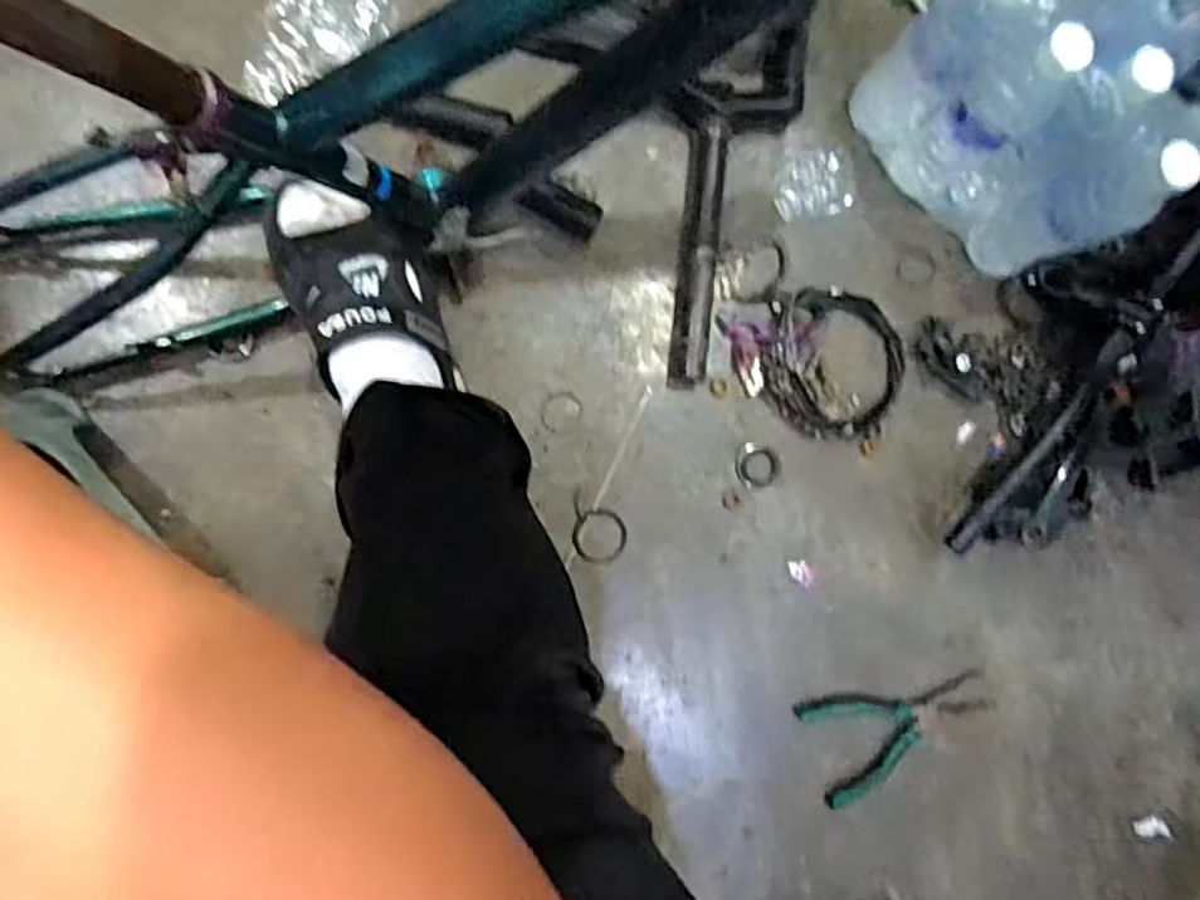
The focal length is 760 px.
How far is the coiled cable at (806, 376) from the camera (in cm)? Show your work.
Edge pixels: (833, 288), (833, 439)
True size parallel to the image plane ≈ 14.0 cm
Apparent size = 439 - 288 = 151 px
Depth = focal length × true size / apparent size = 760 × 14.0 / 151 = 70.5 cm
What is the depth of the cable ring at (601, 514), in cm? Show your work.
Edge pixels: (581, 489), (581, 559)
True size parallel to the image plane ≈ 6.4 cm
Apparent size = 559 - 489 = 70 px
Depth = focal length × true size / apparent size = 760 × 6.4 / 70 = 69.5 cm
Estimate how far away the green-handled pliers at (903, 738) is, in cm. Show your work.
Edge pixels: (827, 806), (980, 674)
True size parallel to the image plane ≈ 19.3 cm
Apparent size = √((980 - 827)² + (806 - 674)²) = 202 px
Depth = focal length × true size / apparent size = 760 × 19.3 / 202 = 72.6 cm
